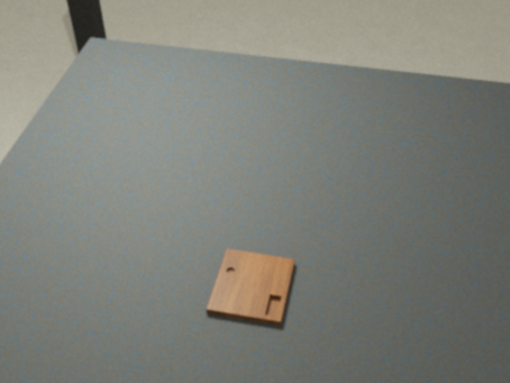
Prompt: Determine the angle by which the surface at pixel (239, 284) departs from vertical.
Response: 90 degrees.

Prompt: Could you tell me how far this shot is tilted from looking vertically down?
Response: 48 degrees.

